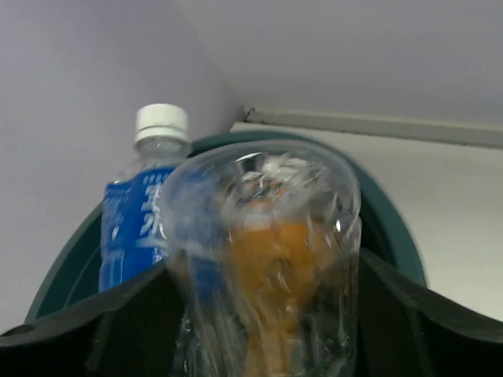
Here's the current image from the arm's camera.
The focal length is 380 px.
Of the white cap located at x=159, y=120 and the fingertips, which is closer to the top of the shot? The white cap located at x=159, y=120 is closer to the top edge than the fingertips.
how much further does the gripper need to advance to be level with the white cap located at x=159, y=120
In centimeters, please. 9.3 cm from the fingertips.
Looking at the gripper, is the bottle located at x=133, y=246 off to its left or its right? Left for the bottle located at x=133, y=246.
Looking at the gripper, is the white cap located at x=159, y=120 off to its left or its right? Left for the white cap located at x=159, y=120.
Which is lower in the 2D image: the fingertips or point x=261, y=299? Point x=261, y=299 is lower in the 2D image.
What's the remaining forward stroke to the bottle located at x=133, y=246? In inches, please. The bottle located at x=133, y=246 is 0.8 in ahead.
